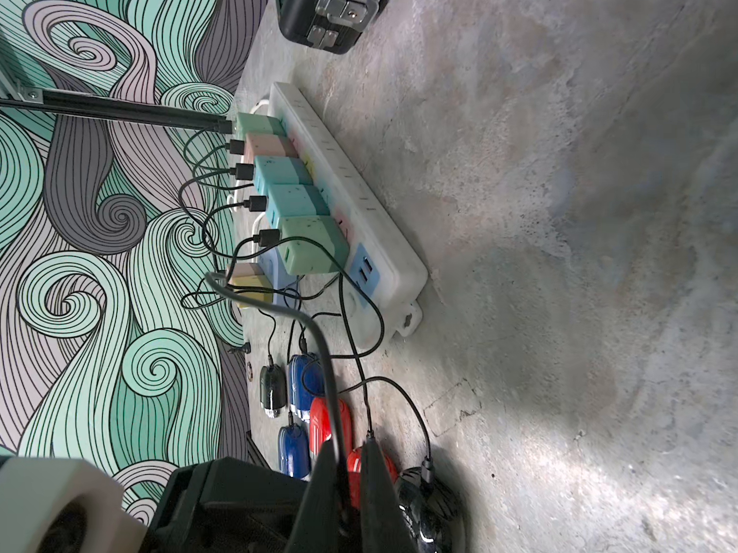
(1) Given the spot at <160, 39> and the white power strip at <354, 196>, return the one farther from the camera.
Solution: The spot at <160, 39> is the farther one.
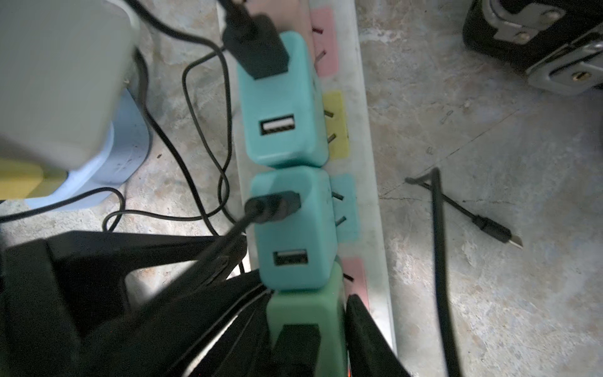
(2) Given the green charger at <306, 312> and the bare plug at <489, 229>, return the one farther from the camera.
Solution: The bare plug is the farther one.
